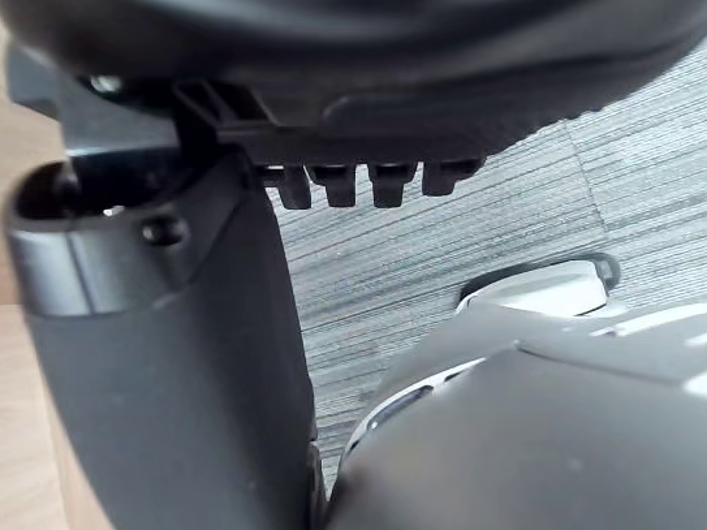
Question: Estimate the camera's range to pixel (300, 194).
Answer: 11.3 centimeters

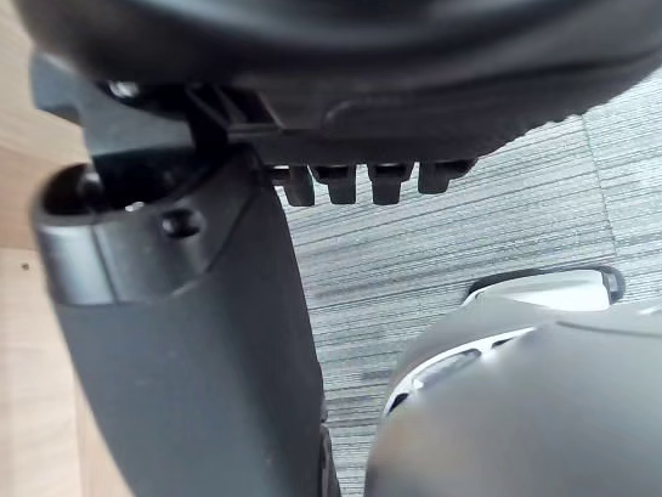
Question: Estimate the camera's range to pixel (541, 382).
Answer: 7.5 centimeters

